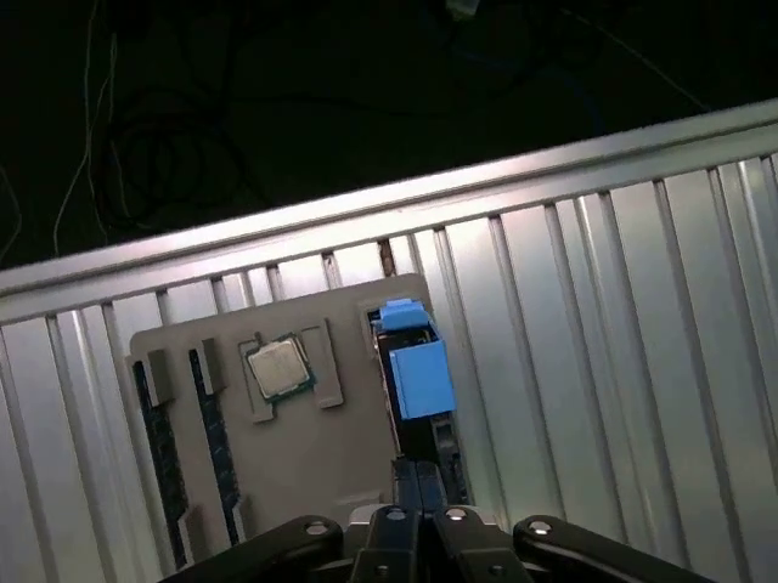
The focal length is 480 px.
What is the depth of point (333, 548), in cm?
10.3
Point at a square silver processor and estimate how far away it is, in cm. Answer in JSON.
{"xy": [280, 369], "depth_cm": 31.5}
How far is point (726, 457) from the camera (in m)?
0.338
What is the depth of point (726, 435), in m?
0.338
